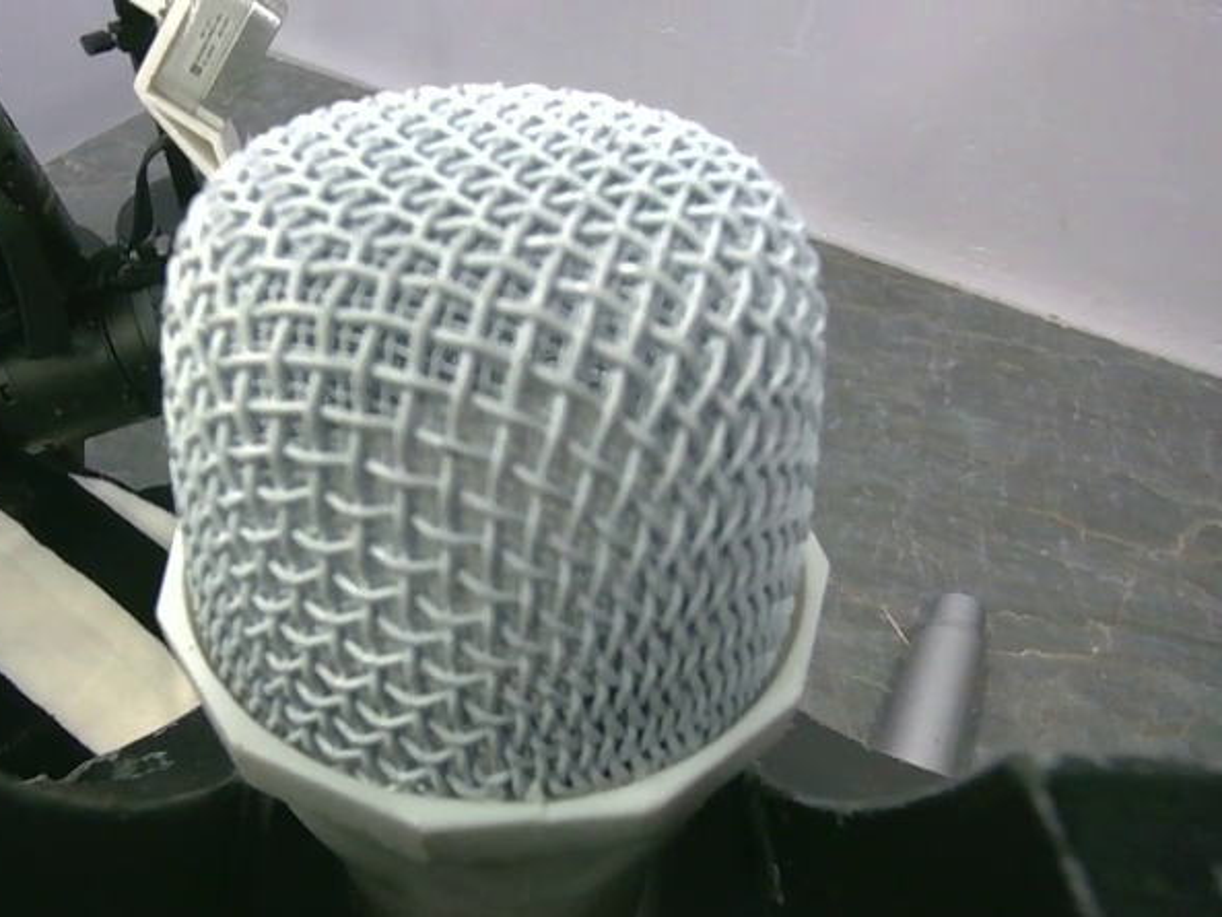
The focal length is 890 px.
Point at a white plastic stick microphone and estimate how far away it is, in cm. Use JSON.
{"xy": [497, 567], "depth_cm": 5.8}
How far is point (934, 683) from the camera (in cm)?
38.9
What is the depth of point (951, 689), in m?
0.39
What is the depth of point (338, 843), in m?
0.07
